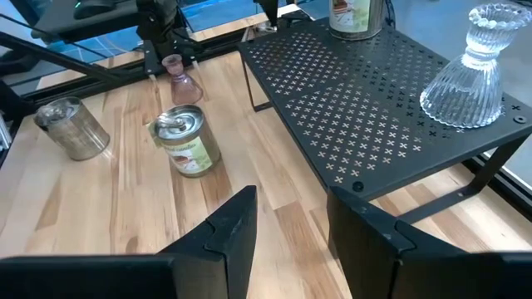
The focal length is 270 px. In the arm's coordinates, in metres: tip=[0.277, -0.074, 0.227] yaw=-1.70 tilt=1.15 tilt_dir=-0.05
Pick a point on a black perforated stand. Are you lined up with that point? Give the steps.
Black perforated stand: at (342, 86)
Spot straight below the gripper: below the picture
Gap right in the picture ≈ 0.058 m
Gap up in the picture ≈ 0.210 m
Picture right, in the arm's axes = (cos(yaw), sin(yaw)) = (cos(-1.70), sin(-1.70)) = (-0.129, -0.992)
Picture up, in the arm's axes = (-sin(yaw), cos(yaw)) = (0.992, -0.129)
Move = gap right × picture right + gap up × picture up = 0.058 × (-0.129, -0.992) + 0.210 × (0.992, -0.129) = (0.201, -0.085) m
Target = tip + move = (0.277, -0.074) + (0.201, -0.085) = (0.478, -0.159) m
Length of the move = √(0.201² + (-0.085)²) = 0.218 m
Lined up (within 0.02 m)? 0.218 ≥ 0.02, so no
